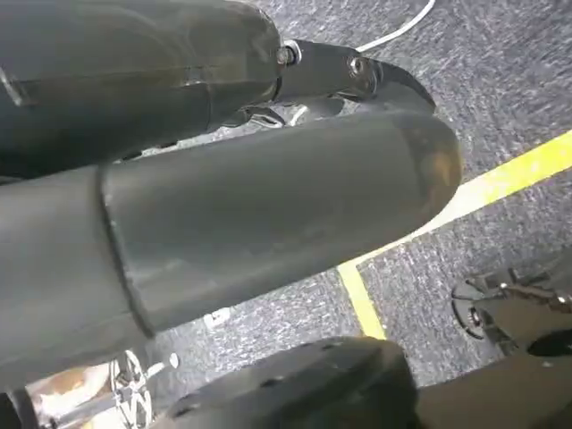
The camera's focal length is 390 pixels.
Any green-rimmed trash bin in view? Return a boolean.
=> false
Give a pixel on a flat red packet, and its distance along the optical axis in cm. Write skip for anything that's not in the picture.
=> skip
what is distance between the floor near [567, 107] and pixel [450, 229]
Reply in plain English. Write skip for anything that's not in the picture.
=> The straight-line distance between the floor near [567, 107] and pixel [450, 229] is 23.8 centimetres.
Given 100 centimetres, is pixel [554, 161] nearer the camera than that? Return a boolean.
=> true
